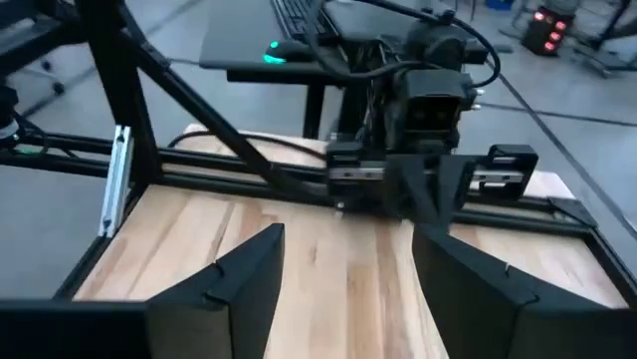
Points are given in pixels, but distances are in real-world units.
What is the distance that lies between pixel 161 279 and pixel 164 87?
0.245 metres

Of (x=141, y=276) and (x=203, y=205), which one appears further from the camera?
(x=203, y=205)

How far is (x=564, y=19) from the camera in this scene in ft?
15.054

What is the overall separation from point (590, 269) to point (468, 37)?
438 mm

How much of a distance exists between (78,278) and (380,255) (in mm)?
396

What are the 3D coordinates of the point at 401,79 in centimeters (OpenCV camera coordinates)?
(7.3, -9.1, 28.5)

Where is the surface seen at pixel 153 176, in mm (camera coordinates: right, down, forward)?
(-265, -11, 518)

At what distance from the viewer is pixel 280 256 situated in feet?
0.317

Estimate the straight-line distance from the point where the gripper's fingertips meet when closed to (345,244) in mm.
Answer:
382

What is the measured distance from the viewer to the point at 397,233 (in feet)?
1.678

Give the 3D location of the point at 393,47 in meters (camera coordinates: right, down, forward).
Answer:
(0.077, -0.140, 0.332)

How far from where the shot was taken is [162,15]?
12.759ft

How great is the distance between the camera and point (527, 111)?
10.670ft

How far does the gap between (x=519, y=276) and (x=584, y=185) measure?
10.124 ft

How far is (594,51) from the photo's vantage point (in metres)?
4.600

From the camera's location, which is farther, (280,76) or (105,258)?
(280,76)

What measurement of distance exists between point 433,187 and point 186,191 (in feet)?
1.317

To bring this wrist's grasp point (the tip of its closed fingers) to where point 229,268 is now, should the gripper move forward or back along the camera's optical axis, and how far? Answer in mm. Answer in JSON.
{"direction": "back", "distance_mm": 37}

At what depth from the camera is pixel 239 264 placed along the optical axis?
7.5 centimetres

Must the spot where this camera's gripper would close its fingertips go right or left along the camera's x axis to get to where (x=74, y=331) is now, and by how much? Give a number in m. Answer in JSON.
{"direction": "left", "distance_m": 0.037}

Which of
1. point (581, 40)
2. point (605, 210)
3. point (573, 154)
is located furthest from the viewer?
point (581, 40)

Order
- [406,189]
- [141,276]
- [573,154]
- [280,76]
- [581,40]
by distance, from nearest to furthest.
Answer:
[406,189] < [141,276] < [280,76] < [573,154] < [581,40]

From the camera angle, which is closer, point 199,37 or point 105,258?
point 105,258

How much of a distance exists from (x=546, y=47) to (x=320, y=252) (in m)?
5.845

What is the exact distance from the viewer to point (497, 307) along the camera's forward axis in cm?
6.3

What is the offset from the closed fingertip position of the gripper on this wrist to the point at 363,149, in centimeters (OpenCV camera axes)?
(3.2, -5.0, 19.5)

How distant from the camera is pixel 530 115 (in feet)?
10.461
